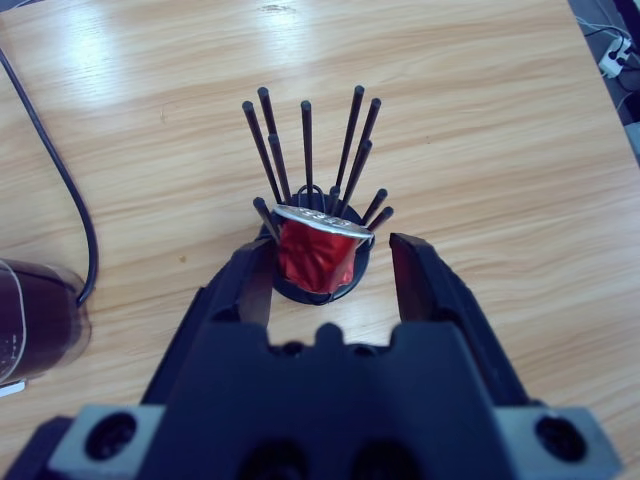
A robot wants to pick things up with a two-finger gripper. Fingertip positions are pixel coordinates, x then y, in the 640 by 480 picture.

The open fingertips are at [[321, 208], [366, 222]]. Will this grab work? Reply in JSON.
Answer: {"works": false, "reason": "misses"}

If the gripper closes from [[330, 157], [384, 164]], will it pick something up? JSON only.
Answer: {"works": true}

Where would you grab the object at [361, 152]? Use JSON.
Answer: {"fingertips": [[336, 154], [381, 167]]}

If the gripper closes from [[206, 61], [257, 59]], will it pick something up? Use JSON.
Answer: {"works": false, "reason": "misses"}

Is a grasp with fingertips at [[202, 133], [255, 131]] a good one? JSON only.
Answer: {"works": false, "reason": "finger_hits_object"}

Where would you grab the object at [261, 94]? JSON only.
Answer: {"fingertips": [[249, 128], [291, 125]]}

